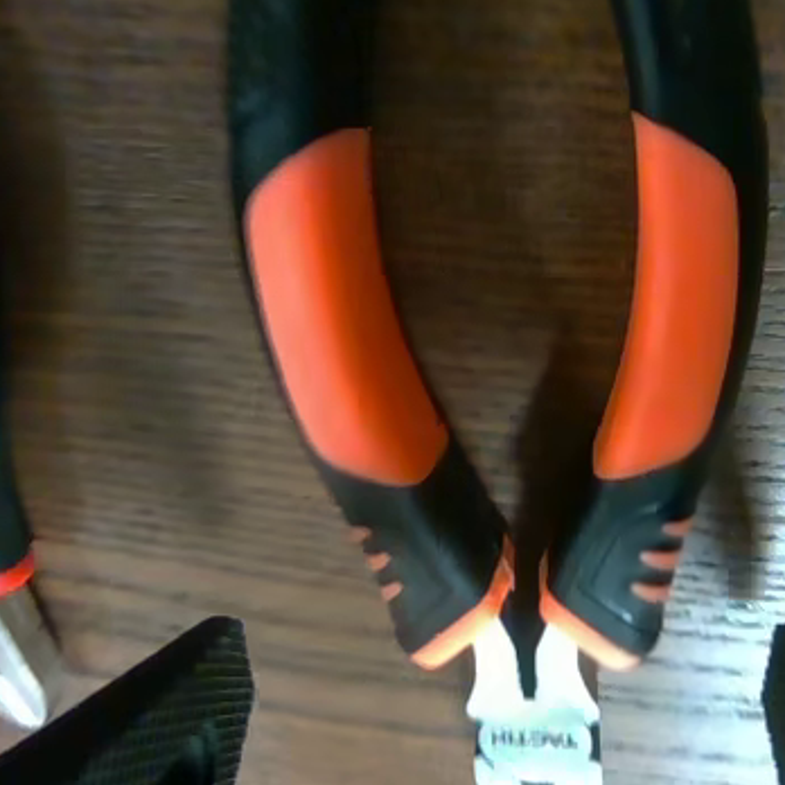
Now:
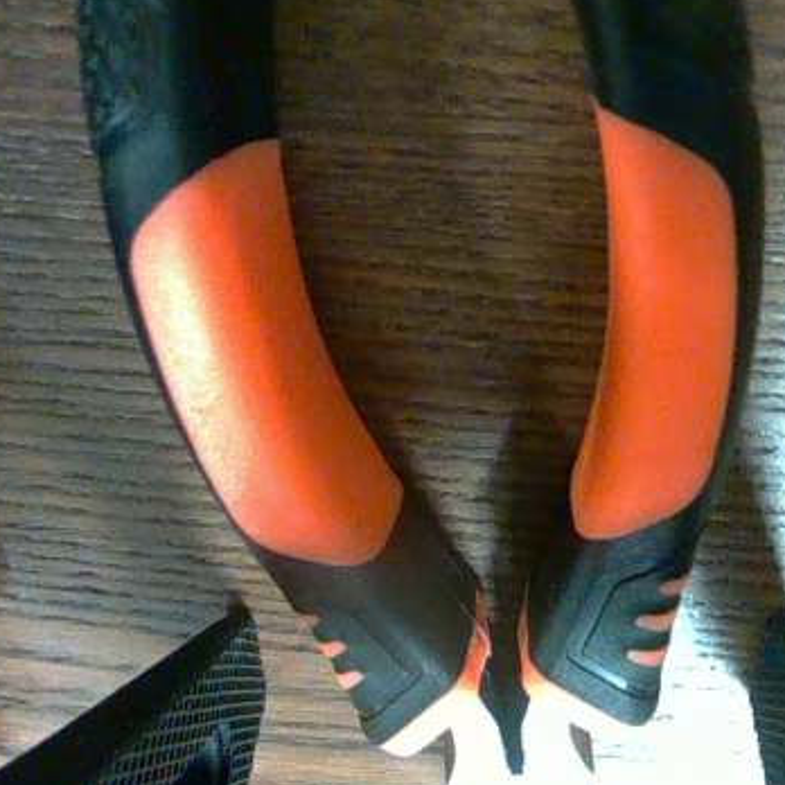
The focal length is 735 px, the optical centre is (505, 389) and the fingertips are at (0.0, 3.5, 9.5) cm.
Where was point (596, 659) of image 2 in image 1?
[604, 591]
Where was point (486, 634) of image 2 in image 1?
[503, 564]
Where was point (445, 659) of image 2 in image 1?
[473, 578]
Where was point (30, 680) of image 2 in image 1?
[101, 606]
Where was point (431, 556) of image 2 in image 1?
[467, 492]
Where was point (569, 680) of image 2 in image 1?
[580, 608]
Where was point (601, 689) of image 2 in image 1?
[608, 619]
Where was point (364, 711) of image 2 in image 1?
[399, 621]
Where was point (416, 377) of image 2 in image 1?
[466, 331]
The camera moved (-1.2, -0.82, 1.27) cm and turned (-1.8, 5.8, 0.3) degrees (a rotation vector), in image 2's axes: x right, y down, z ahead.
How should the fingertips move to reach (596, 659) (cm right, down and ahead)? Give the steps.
Same point in image 1: (604, 591)
Lens distortion: small
With the camera's turn undone = (604, 591) rotated by (1.8, -5.8, -0.3) degrees = (529, 564)
Shift in y = 564 - 659 = -95 px
Pixels from centre = 564 - 389 = 175 px
Depth = (focal length · move down - pixels from centre · move ahead) / shift = (735 · (-0.82) - 175 · 1.27) / (-95) = (-602.7 - 222.25) / (-95) = -824.95 / (-95) = 8.7 cm
Right of the camera = (x - centre x) · depth / focal length = (596 - 505) · 8.7 / 735 = 1.1 cm
Down from the camera = (y - centre y) · depth / focal length = (659 - 389) · 8.7 / 735 = 3.2 cm
From the fingertips = (right, down, depth) - fingertips = (1.1, 3.2, 8.7) - (0.0, 3.5, 9.5) = (1.1, -0.3, -0.8) cm
Between the fingers? yes
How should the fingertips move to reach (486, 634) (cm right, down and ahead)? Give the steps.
Same point in image 1: (503, 564)
Lens distortion: small
With the camera's turn undone = (503, 564) rotated by (1.8, -5.8, -0.3) degrees = (429, 541)
Shift in y = 541 - 634 = -93 px
Pixels from centre = 541 - 389 = 152 px
Depth = (focal length · move down - pixels from centre · move ahead) / shift = (735 · (-0.82) - 152 · 1.27) / (-93) = (-602.7 - 193.04) / (-93) = -795.74 / (-93) = 8.6 cm
Right of the camera = (x - centre x) · depth / focal length = (486 - 505) · 8.6 / 735 = -0.2 cm
Down from the camera = (y - centre y) · depth / focal length = (634 - 389) · 8.6 / 735 = 2.9 cm
From the fingertips = (right, down, depth) - fingertips = (-0.2, 2.9, 8.6) - (0.0, 3.5, 9.5) = (-0.2, -0.6, -0.9) cm
Between the fingers? yes
